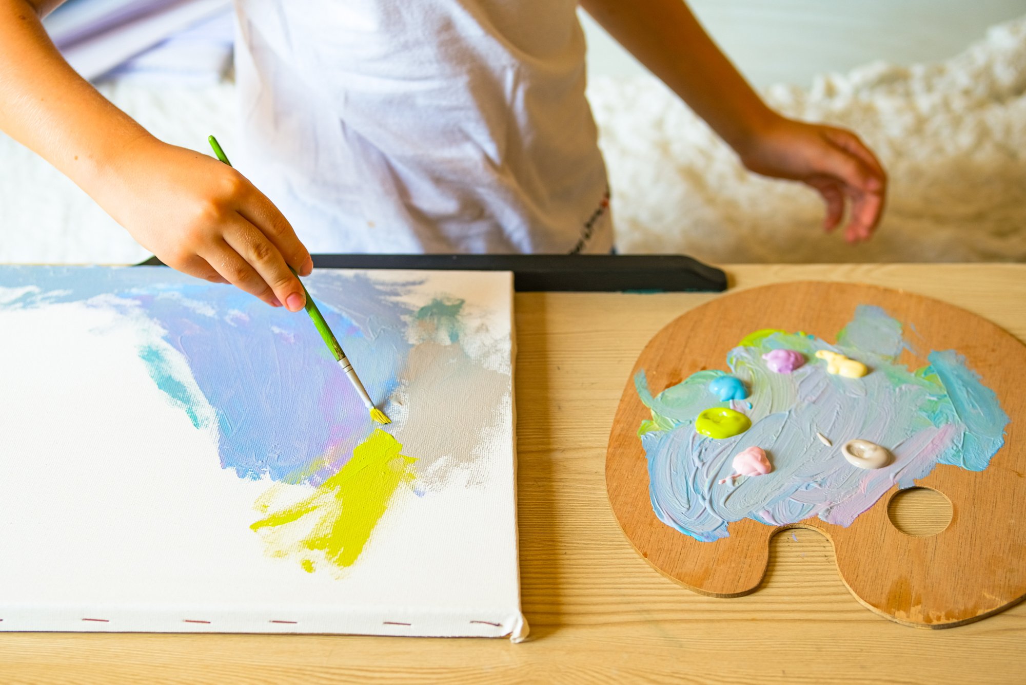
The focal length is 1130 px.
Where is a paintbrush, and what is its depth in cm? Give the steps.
Position in the image: (324, 328)
Edge pixels: (209, 137), (379, 421)
Span in the image = sqrt((379 - 209)**2 + (421 - 137)**2) = 331 px
Physical span ~ 16.5 cm
Distance from the camera = focal length * physical span / span in the image = 1130 * 16.5 / 331 = 56.3 cm
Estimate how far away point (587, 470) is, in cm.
54.4
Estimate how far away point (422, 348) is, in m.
0.59
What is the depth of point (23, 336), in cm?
59.0
